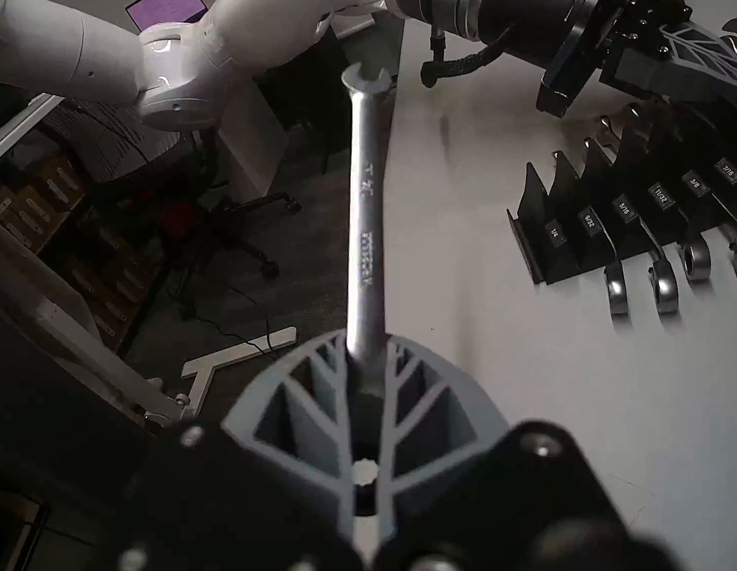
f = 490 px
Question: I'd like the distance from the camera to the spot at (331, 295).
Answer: 169.2 centimetres, roughly.

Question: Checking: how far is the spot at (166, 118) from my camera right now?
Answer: Approximately 48.2 centimetres.

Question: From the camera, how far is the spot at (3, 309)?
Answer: I'd estimate 118.6 centimetres.

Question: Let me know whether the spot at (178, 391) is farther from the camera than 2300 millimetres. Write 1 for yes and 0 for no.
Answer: 0

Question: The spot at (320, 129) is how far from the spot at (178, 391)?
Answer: roughly 135.7 centimetres

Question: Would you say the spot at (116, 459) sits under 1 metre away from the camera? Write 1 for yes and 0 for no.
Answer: 1

